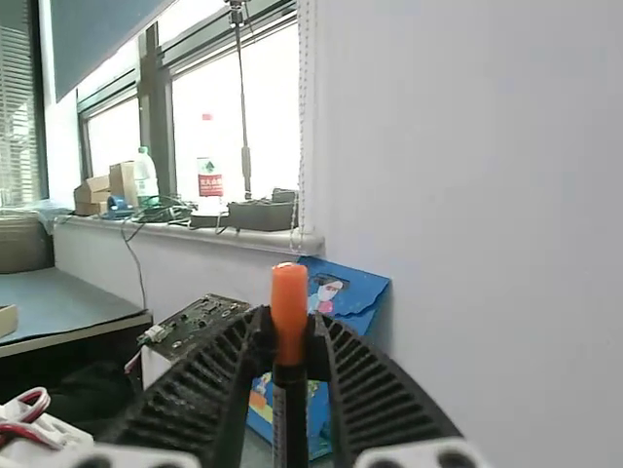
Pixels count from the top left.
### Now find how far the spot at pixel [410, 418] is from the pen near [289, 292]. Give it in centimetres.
About 5.1 centimetres apart.

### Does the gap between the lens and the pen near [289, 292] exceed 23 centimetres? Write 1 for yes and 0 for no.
0

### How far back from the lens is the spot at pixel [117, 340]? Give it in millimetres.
It's roughly 1181 millimetres from the lens.

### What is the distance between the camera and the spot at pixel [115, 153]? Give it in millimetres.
It's roughly 1705 millimetres from the lens.

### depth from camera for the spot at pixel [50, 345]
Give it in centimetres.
I'd estimate 107.1 centimetres.

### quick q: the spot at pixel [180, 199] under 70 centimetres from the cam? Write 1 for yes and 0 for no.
0

